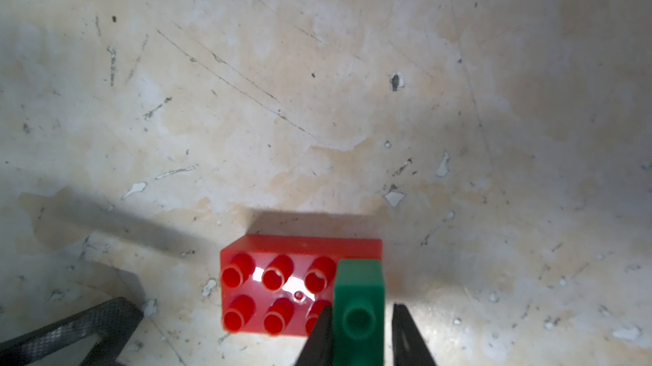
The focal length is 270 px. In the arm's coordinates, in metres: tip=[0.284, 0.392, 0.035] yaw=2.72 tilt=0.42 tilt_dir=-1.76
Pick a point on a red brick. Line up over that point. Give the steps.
Red brick: pixel (278, 286)
Where the gripper would land: (358, 319)
Error right in the picture ≈ -0.030 m
Error up in the picture ≈ 0.009 m
Picture right, in the arm's axes = (cos(yaw), sin(yaw)) = (cos(2.72), sin(2.72)) = (-0.912, 0.409)
Picture up, in the arm's axes = (-sin(yaw), cos(yaw)) = (-0.409, -0.912)
Move = error right · picture right + error up · picture up = -0.030 · (-0.912, 0.409) + 0.009 · (-0.409, -0.912) = (0.024, -0.020) m
Goal = tip + move = (0.284, 0.392) + (0.024, -0.020) = (0.308, 0.372) m
Length of the move = √(0.024² + (-0.020)²) = 0.031 m
Already lined up (within 0.02 m)? 0.031 ≥ 0.02, so no
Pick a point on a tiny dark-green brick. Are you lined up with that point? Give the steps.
Tiny dark-green brick: pixel (359, 307)
Where the gripper would land: (358, 319)
Error right in the picture ≈ 0.002 m
Error up in the picture ≈ 0.017 m
Picture right, in the arm's axes = (cos(yaw), sin(yaw)) = (cos(2.72), sin(2.72)) = (-0.912, 0.409)
Picture up, in the arm's axes = (-sin(yaw), cos(yaw)) = (-0.409, -0.912)
Move = error right · picture right + error up · picture up = 0.002 · (-0.912, 0.409) + 0.017 · (-0.409, -0.912) = (-0.009, -0.015) m
Goal = tip + move = (0.284, 0.392) + (-0.009, -0.015) = (0.275, 0.377) m
Length of the move = √((-0.009)² + (-0.015)²) = 0.017 m
Lined up (within 0.02 m)? 0.017 < 0.02, so yes
